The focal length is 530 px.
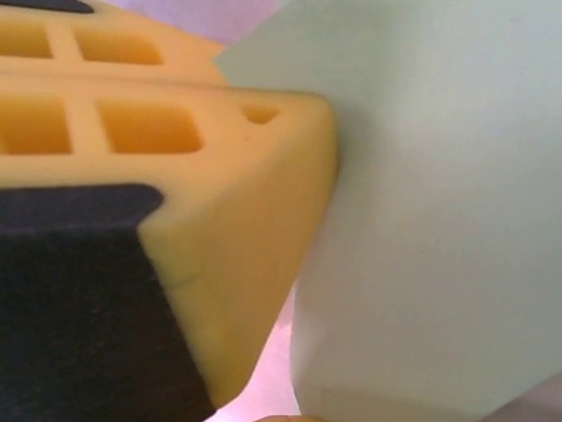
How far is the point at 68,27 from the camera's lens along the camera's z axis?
0.203 ft

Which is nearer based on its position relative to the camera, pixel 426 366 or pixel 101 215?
pixel 101 215

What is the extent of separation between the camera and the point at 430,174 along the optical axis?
0.071 meters

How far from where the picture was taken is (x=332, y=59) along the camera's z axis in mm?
77

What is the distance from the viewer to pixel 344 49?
0.251 feet

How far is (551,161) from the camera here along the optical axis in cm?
6.0

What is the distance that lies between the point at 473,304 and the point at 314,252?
0.028 meters

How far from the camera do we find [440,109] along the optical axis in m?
0.069

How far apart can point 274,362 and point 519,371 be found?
0.156ft

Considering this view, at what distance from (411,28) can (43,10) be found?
0.147ft

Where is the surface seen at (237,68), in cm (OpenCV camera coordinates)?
(-0.6, -1.9, 7.2)

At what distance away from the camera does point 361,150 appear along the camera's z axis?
7.8 cm

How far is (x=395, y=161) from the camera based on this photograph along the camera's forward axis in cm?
7.4

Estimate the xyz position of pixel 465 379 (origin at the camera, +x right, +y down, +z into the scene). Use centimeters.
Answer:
(2.6, 2.3, 7.1)

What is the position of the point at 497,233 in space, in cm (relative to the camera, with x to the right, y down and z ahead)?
(2.7, 0.3, 6.6)

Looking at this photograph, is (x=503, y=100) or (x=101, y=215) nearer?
(x=101, y=215)

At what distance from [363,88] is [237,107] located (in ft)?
0.074

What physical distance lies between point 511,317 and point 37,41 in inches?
2.58

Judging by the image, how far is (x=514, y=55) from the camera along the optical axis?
0.200 feet

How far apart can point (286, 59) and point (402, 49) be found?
1.7cm
